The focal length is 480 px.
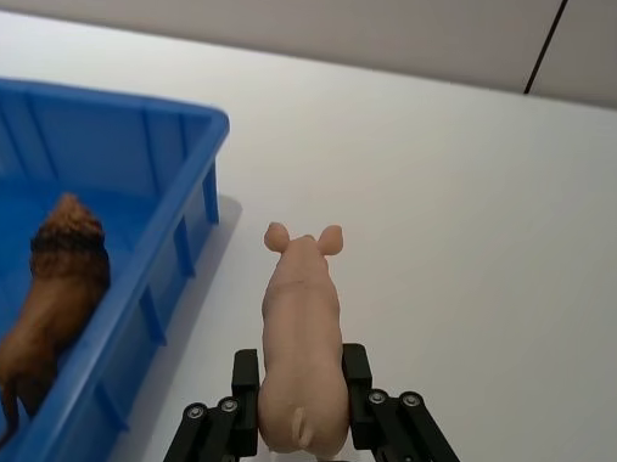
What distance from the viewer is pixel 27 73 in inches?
16.73

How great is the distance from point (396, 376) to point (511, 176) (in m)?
0.201

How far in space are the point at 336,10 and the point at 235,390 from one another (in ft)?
1.326

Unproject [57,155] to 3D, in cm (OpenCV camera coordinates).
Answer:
(-16.2, -4.9, 30.3)

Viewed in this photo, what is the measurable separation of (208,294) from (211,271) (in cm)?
1.7

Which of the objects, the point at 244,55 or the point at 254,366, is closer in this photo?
the point at 254,366

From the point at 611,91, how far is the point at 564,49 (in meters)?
0.064

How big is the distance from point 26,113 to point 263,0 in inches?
10.51

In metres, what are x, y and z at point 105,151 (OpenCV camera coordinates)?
(-0.128, -0.050, 0.296)

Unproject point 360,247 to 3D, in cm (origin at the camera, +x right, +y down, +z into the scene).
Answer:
(3.3, 1.1, 30.7)

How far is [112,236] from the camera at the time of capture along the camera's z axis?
0.959 ft

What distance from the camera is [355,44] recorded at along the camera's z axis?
475 mm

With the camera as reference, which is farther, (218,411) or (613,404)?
(613,404)

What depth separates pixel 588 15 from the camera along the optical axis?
418 millimetres

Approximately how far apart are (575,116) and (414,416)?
385 millimetres

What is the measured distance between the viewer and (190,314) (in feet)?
0.847

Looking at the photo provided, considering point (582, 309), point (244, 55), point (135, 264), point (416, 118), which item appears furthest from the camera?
point (244, 55)

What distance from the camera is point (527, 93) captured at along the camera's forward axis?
473 millimetres

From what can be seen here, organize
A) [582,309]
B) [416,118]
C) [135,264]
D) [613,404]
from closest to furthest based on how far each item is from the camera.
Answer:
[135,264]
[613,404]
[582,309]
[416,118]

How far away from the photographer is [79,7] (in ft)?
1.645

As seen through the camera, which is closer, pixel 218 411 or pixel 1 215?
pixel 218 411

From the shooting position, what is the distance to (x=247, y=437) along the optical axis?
0.455ft

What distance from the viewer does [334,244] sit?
18.8cm
